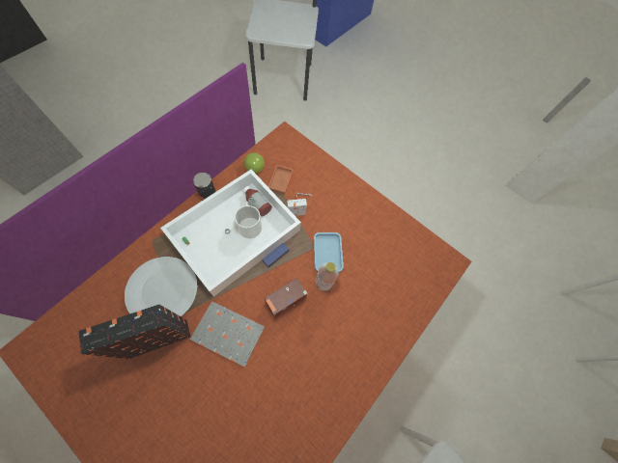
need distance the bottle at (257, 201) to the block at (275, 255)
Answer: 22cm.
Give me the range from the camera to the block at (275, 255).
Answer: 120cm.
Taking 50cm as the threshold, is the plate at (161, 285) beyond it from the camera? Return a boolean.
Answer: True
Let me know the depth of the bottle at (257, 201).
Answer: 124cm.
